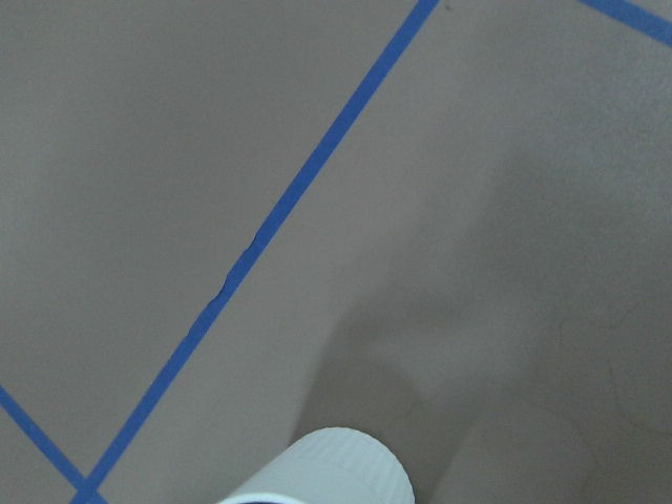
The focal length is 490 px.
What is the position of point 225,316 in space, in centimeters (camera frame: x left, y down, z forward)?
(6.5, 3.9, 28.3)

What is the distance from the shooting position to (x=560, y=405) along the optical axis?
0.767 feet

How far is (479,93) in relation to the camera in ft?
0.82

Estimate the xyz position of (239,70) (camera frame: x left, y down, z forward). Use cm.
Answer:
(5.8, -10.7, 28.9)

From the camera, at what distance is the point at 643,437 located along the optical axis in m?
0.22

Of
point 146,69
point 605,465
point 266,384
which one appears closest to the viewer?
point 605,465

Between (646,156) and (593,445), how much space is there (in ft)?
0.46

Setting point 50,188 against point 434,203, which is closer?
point 434,203

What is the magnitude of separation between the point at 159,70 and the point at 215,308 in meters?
0.15

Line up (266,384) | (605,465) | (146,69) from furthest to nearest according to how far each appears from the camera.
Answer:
(146,69)
(266,384)
(605,465)

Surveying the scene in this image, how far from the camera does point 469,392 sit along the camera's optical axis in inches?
9.65

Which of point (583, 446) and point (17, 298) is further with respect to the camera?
point (17, 298)

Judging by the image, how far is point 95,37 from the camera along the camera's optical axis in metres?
0.32

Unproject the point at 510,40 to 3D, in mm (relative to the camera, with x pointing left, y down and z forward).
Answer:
(-89, -107, 248)

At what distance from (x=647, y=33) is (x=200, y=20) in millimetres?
245

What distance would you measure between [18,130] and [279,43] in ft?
0.64

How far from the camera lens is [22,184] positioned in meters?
0.33

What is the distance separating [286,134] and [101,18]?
0.16 metres

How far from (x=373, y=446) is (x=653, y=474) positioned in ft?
0.42

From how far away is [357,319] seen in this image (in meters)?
0.26

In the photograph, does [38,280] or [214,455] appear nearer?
[214,455]

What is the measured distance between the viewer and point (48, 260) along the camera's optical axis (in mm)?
319

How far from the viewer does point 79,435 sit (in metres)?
0.31
